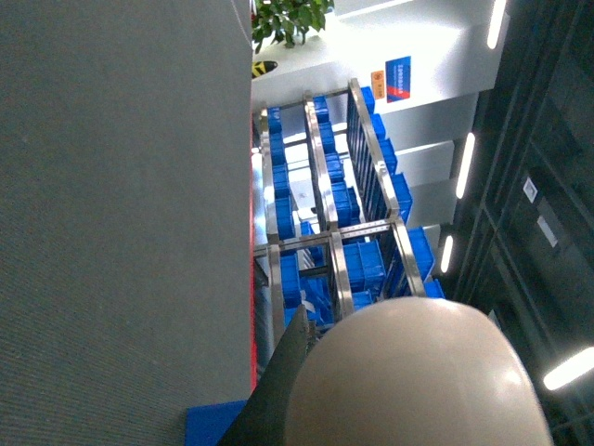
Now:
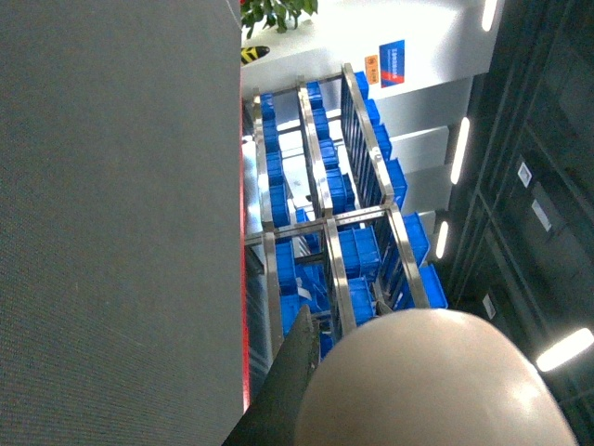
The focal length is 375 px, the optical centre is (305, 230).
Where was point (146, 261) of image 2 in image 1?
[161, 277]
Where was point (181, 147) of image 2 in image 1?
[195, 162]
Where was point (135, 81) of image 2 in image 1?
[153, 99]
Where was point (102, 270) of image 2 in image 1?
[120, 287]
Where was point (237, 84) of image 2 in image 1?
[247, 97]
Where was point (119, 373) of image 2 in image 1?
[134, 390]
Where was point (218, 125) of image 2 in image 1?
[230, 141]
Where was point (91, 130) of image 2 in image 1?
[112, 148]
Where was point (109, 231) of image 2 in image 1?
[127, 248]
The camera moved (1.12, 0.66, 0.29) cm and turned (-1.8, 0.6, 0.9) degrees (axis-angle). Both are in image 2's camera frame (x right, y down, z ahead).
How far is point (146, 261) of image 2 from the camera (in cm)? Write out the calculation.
In image 1: (161, 277)
Lens distortion: small
With the camera's turn undone = (161, 277) rotated by (1.8, -0.6, -0.9) degrees = (158, 268)
Shift in x = 158 - 146 = 12 px
Pixels from centre = 158 - 305 = -147 px
Depth = (focal length * move right - pixels from centre * move ahead) / shift = (375 * 1.12 - (-147) * 0.29) / 12 = (420 - (-42.63)) / 12 = 462.63 / 12 = 38.6 cm
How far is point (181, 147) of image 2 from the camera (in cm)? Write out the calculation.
In image 1: (195, 162)
Lens distortion: small
With the camera's turn undone = (195, 162) rotated by (1.8, -0.6, -0.9) degrees = (189, 151)
Shift in x = 189 - 181 = 8 px, too small to triangulate
Depth ~ 55.3 cm
